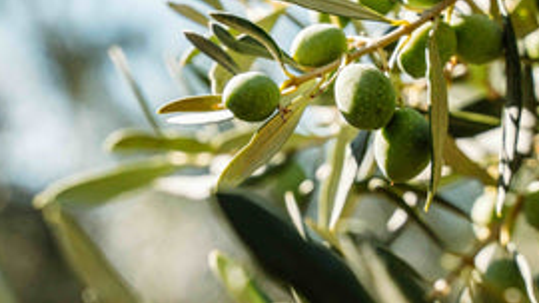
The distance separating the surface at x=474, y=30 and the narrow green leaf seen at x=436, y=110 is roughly 39 millimeters.
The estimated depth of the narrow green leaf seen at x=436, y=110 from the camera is 342 millimeters.
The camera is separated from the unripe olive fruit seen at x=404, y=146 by 357 millimeters.
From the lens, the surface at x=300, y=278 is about 347 millimeters away.
